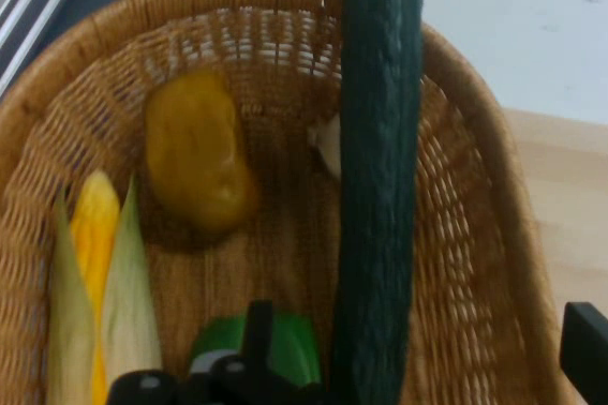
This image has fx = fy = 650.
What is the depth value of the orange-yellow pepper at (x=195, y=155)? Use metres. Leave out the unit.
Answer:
0.331
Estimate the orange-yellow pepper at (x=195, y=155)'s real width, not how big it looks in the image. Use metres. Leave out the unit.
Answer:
0.051
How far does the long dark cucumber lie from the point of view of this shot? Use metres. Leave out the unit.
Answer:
0.291
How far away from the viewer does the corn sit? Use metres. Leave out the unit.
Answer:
0.316
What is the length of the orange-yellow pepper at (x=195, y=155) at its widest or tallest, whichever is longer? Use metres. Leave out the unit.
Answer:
0.084
